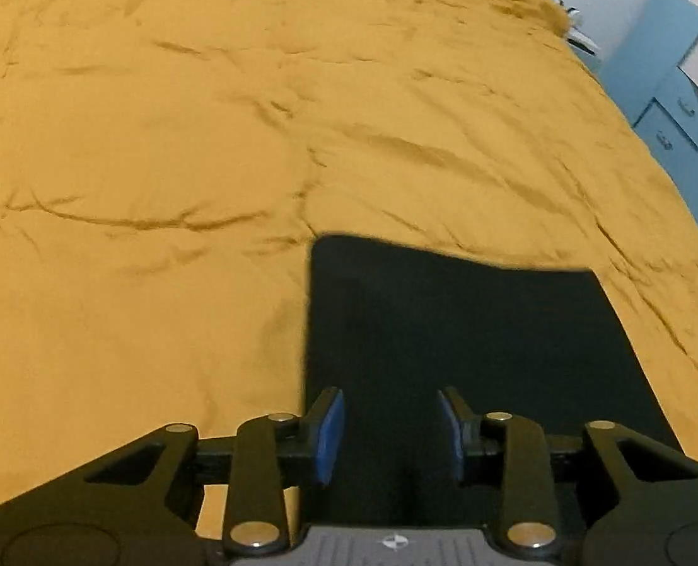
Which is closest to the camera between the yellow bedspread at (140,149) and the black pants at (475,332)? The black pants.
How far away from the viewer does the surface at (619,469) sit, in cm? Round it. Approx. 7 cm.
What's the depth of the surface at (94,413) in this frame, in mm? Approx. 186 mm.
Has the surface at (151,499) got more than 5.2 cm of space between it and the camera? Yes.
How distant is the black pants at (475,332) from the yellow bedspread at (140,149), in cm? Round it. Approx. 29 cm.
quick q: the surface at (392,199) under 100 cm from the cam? Yes.
